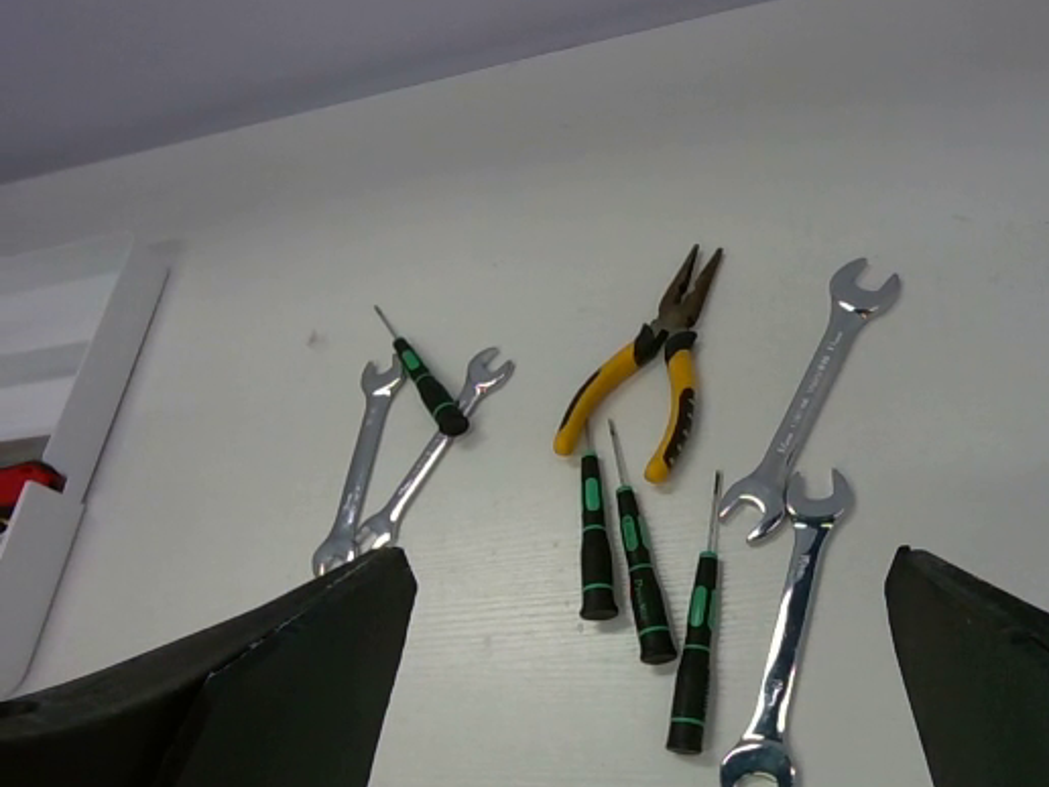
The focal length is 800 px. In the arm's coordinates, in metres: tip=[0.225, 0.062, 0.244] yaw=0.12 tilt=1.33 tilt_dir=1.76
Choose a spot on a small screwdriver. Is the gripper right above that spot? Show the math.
Small screwdriver: pixel (423, 377)
Where the gripper would land: (794, 740)
Offset right in the picture ≈ -0.210 m
Offset up in the picture ≈ 0.220 m
Picture right, in the arm's axes = (cos(yaw), sin(yaw)) = (cos(0.12), sin(0.12)) = (0.993, 0.120)
Picture up, in the arm's axes = (-sin(yaw), cos(yaw)) = (-0.120, 0.993)
Move = offset right × picture right + offset up × picture up = -0.210 × (0.993, 0.120) + 0.220 × (-0.120, 0.993) = (-0.235, 0.193) m
Target = tip + move = (0.225, 0.062) + (-0.235, 0.193) = (-0.010, 0.255) m
Length of the move = √((-0.235)² + 0.193²) = 0.304 m
Lined up (within 0.02 m)? 0.304 ≥ 0.02, so no
